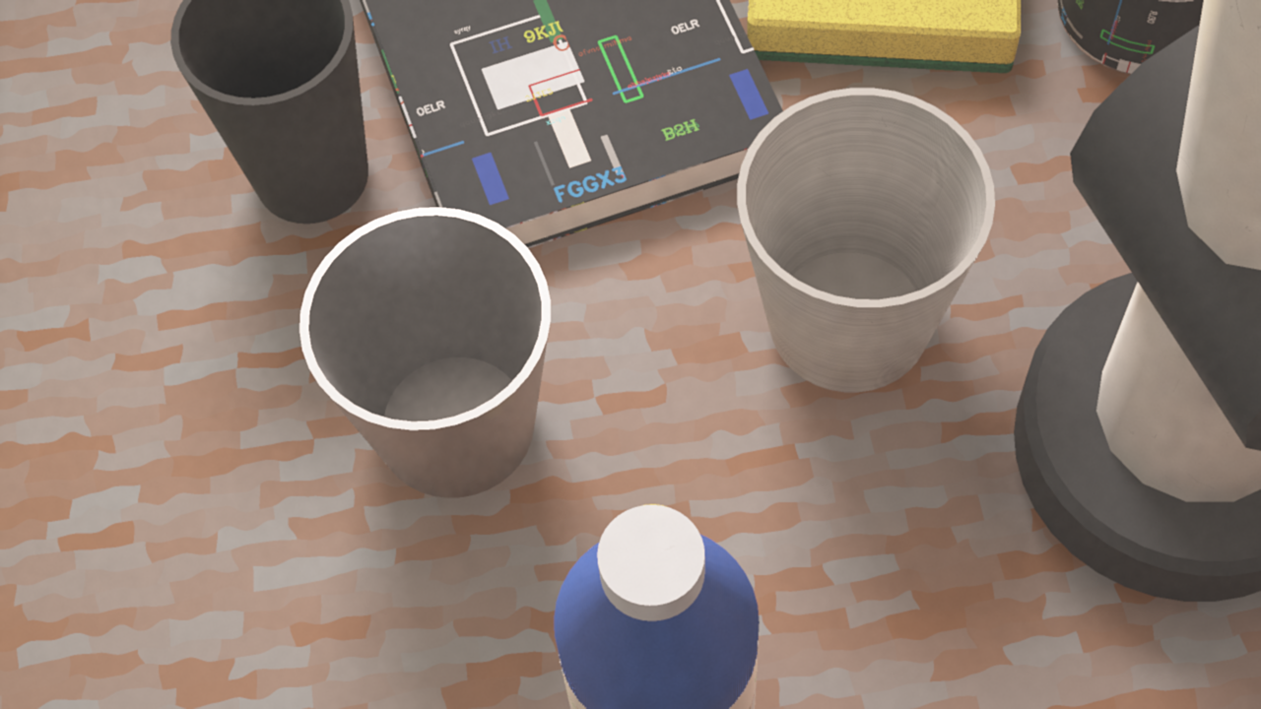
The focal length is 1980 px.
Need the farther of the spot at pixel 772,686 and the bottle at 657,619 from the camera.

the spot at pixel 772,686

Which is closer to the camera if you compare the spot at pixel 1248,6 and the spot at pixel 805,156?

the spot at pixel 1248,6

How far is the bottle at 657,619 located from the cup at 432,345?

approximately 10 in

The spot at pixel 380,203 closer than 50 in to the lens?

yes

What's the z-distance of the spot at pixel 586,92 from the camera?

approximately 32 in

What's the z-distance of the cup at 432,345 from the camera?

approximately 31 in

depth from camera for the spot at pixel 595,64

approximately 32 in

